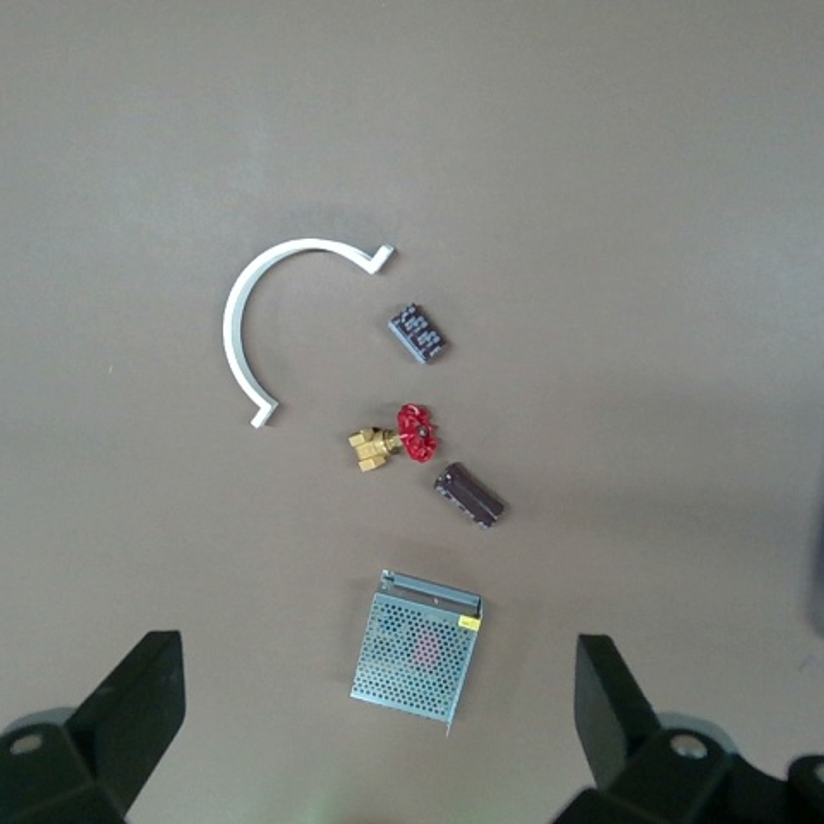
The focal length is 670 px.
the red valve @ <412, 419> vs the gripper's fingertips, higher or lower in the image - higher
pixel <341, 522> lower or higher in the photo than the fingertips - higher
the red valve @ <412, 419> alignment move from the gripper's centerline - right: 0.3cm / up: 2.6cm
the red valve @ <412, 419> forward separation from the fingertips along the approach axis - 40.7cm
